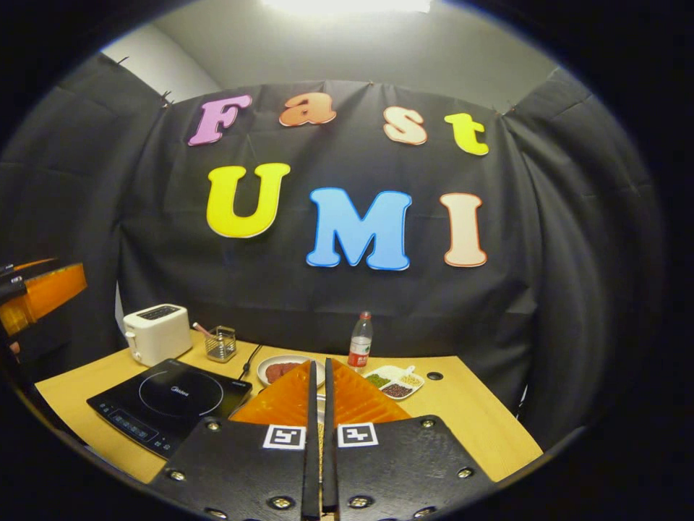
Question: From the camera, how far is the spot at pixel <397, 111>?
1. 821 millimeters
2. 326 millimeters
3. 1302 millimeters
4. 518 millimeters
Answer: 1

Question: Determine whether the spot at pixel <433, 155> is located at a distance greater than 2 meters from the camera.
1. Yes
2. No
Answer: 2

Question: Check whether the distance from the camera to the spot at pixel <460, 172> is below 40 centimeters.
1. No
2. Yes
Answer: 1

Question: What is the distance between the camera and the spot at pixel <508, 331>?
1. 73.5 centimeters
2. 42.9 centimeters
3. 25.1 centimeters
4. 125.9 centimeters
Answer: 1

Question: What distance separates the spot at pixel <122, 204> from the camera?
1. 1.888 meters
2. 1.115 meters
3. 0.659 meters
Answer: 3

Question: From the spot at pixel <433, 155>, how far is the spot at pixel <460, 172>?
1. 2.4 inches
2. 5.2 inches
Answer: 2

